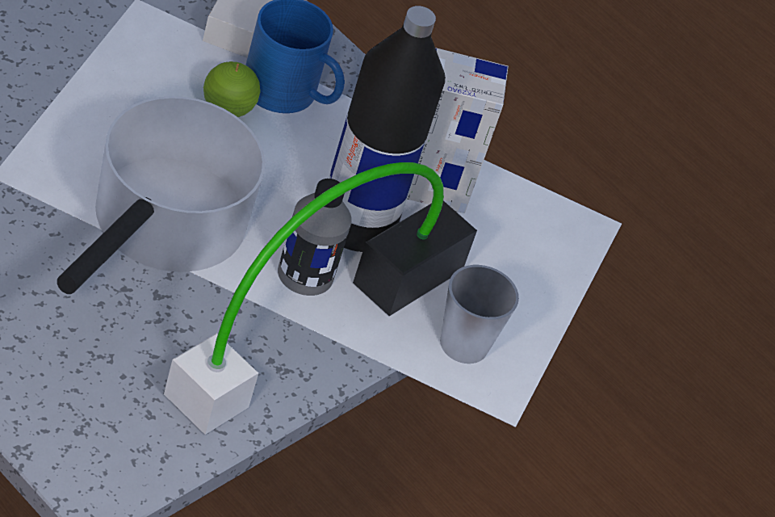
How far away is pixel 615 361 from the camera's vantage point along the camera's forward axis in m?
3.902

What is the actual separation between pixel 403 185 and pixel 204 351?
30.9 centimetres

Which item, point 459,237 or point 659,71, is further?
point 659,71

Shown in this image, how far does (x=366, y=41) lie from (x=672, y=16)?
574 millimetres

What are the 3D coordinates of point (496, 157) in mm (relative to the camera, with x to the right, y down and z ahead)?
(174, -162, 4143)

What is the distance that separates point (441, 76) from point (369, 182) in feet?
0.487

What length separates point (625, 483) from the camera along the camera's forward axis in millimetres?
3745

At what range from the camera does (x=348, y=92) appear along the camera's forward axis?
2.985 metres

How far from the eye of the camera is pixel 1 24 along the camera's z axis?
2934mm

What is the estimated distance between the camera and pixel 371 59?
104.87 inches

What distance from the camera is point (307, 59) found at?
287.9 centimetres

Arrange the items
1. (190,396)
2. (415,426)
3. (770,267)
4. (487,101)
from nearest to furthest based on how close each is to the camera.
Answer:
(190,396) → (487,101) → (415,426) → (770,267)

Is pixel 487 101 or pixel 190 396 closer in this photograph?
pixel 190 396

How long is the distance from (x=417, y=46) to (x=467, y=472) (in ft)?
3.888

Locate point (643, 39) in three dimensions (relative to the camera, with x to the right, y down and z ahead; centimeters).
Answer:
(43.7, -37.4, 441.7)

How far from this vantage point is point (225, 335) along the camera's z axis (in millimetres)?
2562

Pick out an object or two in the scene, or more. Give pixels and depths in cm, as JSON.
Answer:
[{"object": "bottle", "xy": [316, 245], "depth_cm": 270.1}]

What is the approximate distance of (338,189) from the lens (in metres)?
2.564
